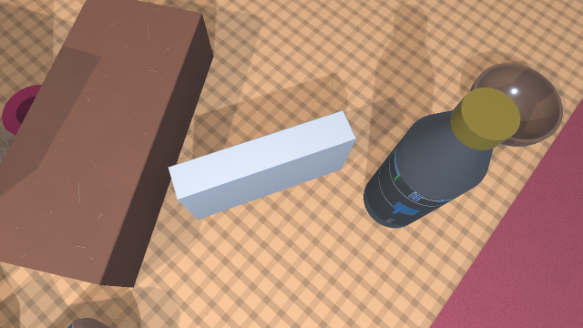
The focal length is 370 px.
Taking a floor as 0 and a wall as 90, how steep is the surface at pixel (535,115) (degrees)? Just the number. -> 48
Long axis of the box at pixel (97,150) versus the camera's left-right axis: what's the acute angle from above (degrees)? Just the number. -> 78
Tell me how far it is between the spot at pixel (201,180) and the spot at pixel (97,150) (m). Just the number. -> 0.089
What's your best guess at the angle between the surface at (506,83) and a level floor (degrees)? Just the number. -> 54
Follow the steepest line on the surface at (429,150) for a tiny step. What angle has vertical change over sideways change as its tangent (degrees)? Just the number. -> 67
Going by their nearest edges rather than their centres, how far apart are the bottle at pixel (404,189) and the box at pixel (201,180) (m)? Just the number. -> 0.028
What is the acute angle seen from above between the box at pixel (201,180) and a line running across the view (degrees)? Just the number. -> 21
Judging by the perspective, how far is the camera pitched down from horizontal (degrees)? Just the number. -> 70
